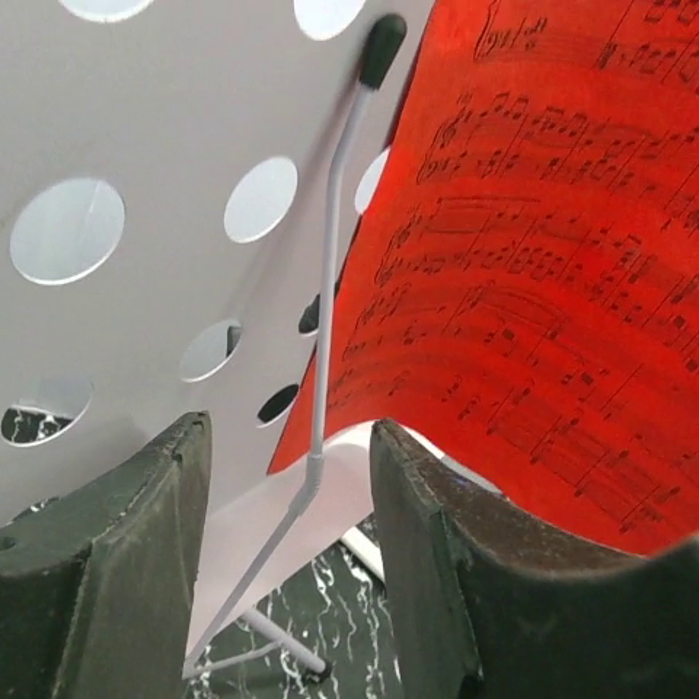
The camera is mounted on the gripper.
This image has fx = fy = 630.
<question>Depth of the red page at (657, 156) from the viewer?</question>
<answer>7.0 in</answer>
<question>Lateral shift needed to align the end effector with the red page at (657, 156)?</question>
<answer>Right by 4.2 in</answer>
